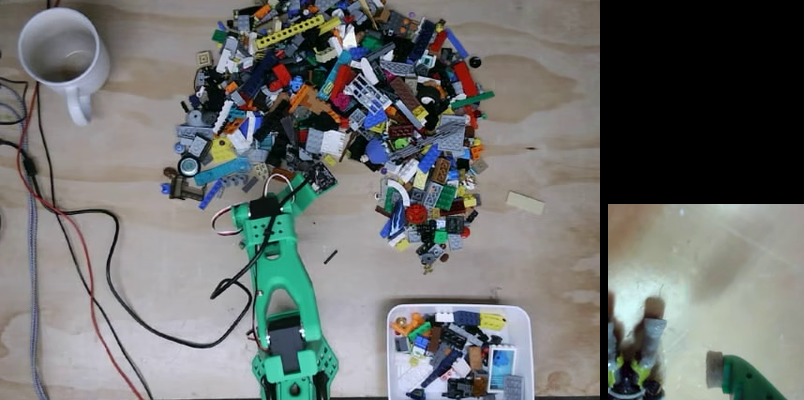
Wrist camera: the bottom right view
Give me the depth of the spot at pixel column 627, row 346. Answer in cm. ~13.0 cm
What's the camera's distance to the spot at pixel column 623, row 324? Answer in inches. ~4.9 in
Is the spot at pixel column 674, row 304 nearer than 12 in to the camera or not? Yes
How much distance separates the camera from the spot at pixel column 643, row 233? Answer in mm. ~108 mm
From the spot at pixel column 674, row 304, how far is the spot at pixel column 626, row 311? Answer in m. ~0.025 m
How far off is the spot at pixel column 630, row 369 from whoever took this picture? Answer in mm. ~126 mm
